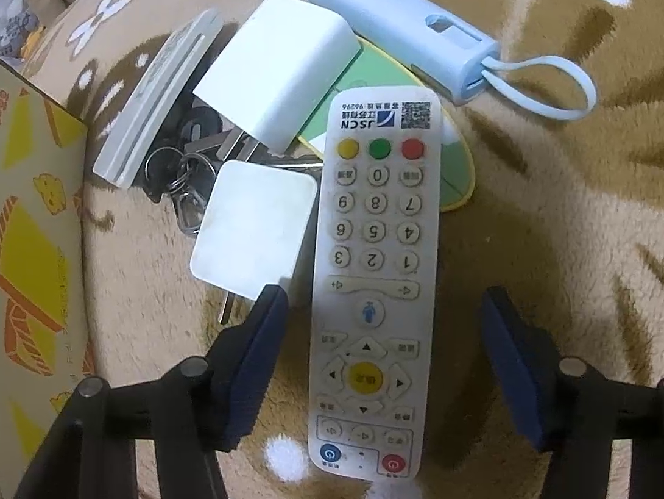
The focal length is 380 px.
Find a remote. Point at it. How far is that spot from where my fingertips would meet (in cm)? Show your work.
Where the fingertips would meet: pixel (383, 300), depth ≈ 12.9 cm
Remote: pixel (374, 279), depth ≈ 12.3 cm
Forward = object depth − fingertip depth = 12.3 − 12.9 = -0.6 cm
Right of the fingertips ≈ -0.3 cm
Down from the fingertips ≈ -0.9 cm
Total distance = √(forward² + right² + down²) = √((-0.6)² + (-0.3)² + (-0.9)²) = 1.1 cm
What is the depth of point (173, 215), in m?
0.17
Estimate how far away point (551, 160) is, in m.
0.14
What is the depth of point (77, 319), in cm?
15.6
